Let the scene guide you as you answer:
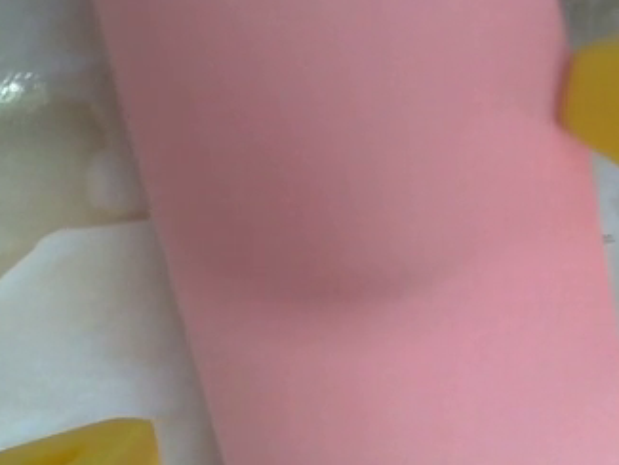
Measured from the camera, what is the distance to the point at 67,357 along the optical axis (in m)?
0.140

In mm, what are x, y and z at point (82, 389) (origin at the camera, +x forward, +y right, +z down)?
(143, -41, 28)

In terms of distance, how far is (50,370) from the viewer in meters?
0.139

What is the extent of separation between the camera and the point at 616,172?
0.218 meters

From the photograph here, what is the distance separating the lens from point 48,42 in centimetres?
12.9

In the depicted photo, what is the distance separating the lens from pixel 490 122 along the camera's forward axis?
0.105 meters

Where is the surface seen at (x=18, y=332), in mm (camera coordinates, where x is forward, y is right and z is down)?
(135, -49, 17)

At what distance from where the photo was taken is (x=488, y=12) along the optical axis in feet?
0.333

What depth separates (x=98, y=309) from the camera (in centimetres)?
14.2

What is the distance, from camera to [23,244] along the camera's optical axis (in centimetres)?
13.3

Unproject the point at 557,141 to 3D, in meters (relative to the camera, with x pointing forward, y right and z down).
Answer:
(0.111, 0.038, -0.014)

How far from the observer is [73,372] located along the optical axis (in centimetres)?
14.1
